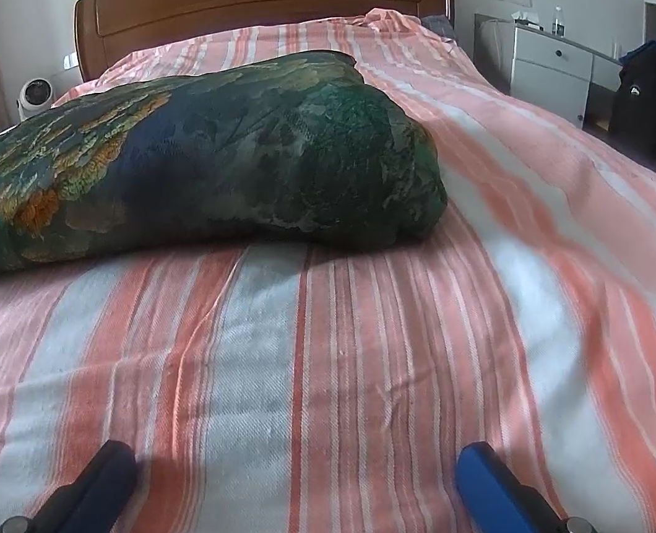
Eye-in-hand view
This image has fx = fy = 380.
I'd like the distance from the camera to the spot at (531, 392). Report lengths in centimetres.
12.8 cm

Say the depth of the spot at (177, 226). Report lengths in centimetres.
18.0 cm

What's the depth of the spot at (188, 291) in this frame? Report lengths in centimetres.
16.7 cm

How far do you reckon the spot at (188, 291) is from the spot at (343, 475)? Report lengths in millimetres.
107 mm

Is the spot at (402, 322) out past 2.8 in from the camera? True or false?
true

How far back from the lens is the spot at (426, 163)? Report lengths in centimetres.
19.2 cm

